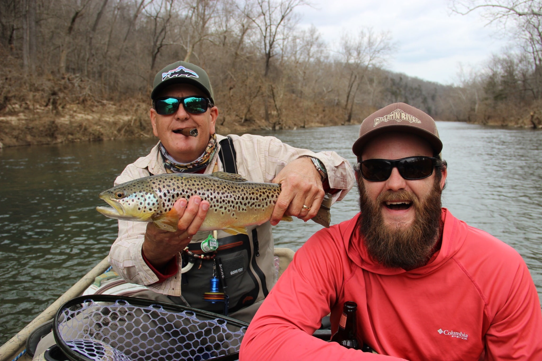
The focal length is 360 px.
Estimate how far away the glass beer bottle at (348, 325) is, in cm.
200.4
